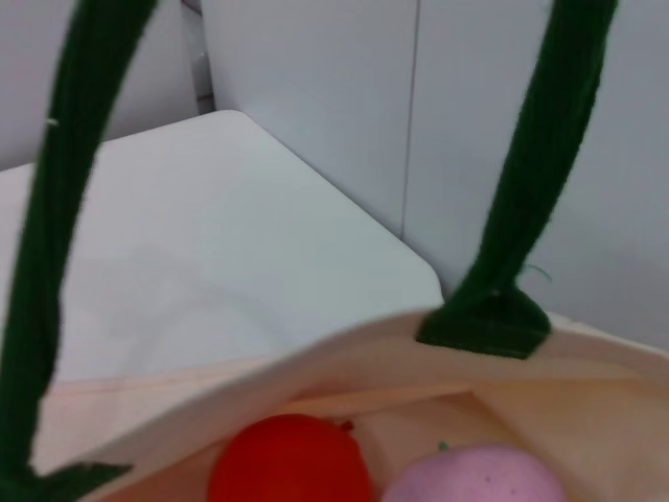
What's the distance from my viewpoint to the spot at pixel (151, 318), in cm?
48.1 cm
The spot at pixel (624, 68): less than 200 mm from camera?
No
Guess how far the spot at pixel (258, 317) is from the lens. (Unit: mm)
478 mm
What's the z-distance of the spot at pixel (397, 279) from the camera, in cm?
50.9 cm
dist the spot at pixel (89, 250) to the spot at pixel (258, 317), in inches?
7.1 in
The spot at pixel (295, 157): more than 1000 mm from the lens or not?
No
